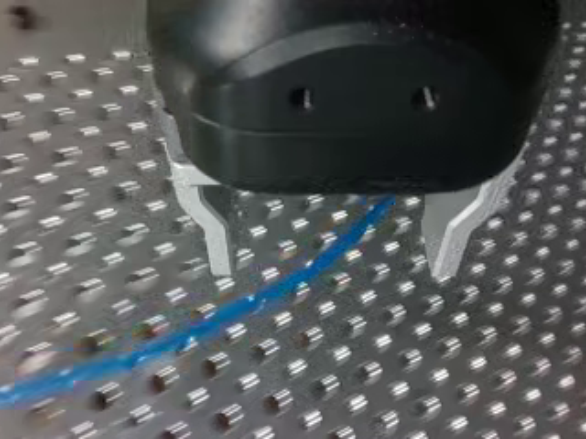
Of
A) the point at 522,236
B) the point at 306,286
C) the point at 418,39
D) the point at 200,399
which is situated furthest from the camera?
the point at 522,236

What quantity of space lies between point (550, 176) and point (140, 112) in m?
0.214

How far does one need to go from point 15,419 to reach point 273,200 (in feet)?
0.430

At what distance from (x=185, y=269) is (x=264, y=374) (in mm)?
52

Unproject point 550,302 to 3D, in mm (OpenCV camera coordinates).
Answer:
(123, 40, 266)

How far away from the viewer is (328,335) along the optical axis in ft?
0.752

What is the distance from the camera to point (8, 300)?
0.203 metres

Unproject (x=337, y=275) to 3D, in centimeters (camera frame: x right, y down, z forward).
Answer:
(2.0, 2.4, 24.2)

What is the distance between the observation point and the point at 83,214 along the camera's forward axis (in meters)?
0.224

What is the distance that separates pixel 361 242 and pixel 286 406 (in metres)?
0.082

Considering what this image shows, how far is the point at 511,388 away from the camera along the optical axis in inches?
9.46

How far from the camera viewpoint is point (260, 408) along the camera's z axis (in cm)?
20.9

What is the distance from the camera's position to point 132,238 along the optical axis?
0.225 m

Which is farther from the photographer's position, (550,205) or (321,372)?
(550,205)

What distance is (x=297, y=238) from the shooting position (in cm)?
24.5

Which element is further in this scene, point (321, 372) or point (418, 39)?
point (321, 372)

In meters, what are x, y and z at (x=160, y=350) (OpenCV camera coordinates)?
(-0.050, 0.049, 0.208)

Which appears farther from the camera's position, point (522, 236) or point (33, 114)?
point (522, 236)

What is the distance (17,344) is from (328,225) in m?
0.133

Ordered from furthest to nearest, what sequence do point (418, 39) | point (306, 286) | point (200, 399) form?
point (306, 286) → point (200, 399) → point (418, 39)

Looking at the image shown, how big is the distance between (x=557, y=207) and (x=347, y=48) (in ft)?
0.850

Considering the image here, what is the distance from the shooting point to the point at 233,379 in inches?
8.32

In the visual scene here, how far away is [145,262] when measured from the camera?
222 mm
